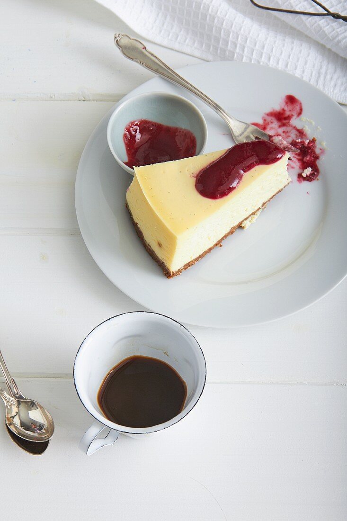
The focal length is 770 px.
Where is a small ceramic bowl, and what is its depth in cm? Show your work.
Position in the image: (157, 114)
Edge pixels: (107, 129), (200, 112)
Size in pixels = √((200 - 107)² + (129 - 112)²) = 95 px
Real size ≈ 7.3 cm
Distance from the camera = focal length · real size / size in pixels = 770 · 7.3 / 95 = 59.2 cm
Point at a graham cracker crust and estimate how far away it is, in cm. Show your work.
Position in the image: (202, 255)
Edge pixels: (150, 255), (289, 181)
Size in pixels = √((289 - 150)² + (255 - 181)²) = 157 px
Real size ≈ 11.7 cm
Distance from the camera = focal length · real size / size in pixels = 770 · 11.7 / 157 = 57.4 cm
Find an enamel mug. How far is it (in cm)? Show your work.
Position in the image: (124, 346)
Edge pixels: (79, 442), (182, 326)
Size in pixels = √((182 - 79)² + (442 - 326)²) = 155 px
Real size ≈ 10.1 cm
Distance from the camera = focal length · real size / size in pixels = 770 · 10.1 / 155 = 50.2 cm
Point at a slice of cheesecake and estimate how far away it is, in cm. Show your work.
Position in the image: (202, 200)
Edge pixels: (138, 234), (287, 155)
Size in pixels = √((287 - 138)² + (234 - 155)²) = 169 px
Real size ≈ 12.4 cm
Distance from the camera = focal length · real size / size in pixels = 770 · 12.4 / 169 = 56.5 cm
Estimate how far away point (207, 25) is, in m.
0.64
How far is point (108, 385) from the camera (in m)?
0.51
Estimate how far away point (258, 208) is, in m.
0.60
